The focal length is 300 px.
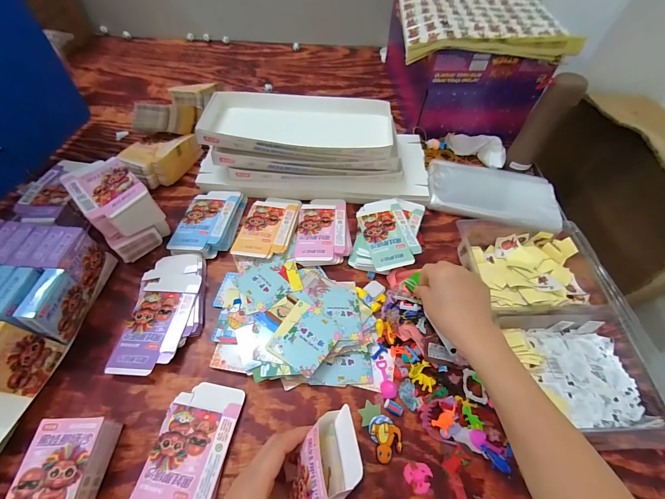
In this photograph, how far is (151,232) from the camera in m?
0.48

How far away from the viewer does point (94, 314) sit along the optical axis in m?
0.44

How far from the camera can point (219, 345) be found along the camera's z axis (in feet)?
1.37

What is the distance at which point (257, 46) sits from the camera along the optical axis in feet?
3.19

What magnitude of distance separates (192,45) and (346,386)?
1127 millimetres

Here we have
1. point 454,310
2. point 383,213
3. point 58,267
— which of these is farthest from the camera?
point 383,213

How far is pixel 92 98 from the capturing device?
29.12 inches

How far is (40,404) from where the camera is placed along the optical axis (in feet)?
1.19

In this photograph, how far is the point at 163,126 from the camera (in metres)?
0.58

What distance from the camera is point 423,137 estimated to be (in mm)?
692

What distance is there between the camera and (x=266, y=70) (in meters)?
0.89

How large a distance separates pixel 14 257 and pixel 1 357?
12.9 centimetres

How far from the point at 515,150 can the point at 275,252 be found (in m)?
0.55

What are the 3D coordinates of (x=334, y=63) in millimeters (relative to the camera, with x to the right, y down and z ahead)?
(5, -573, 912)

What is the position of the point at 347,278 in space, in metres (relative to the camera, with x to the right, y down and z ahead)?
(0.025, 0.048, 0.492)

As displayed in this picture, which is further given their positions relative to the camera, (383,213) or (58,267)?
(383,213)

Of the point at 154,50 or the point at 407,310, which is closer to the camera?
the point at 407,310

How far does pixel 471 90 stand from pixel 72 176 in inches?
29.02

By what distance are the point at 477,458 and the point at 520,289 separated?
0.794 ft

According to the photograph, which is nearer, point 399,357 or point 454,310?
point 454,310

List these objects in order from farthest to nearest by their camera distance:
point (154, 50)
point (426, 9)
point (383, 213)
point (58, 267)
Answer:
point (154, 50), point (426, 9), point (383, 213), point (58, 267)

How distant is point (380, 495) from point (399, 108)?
79.5cm

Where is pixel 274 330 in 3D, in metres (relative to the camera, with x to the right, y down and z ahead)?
(-0.082, 0.114, 0.415)
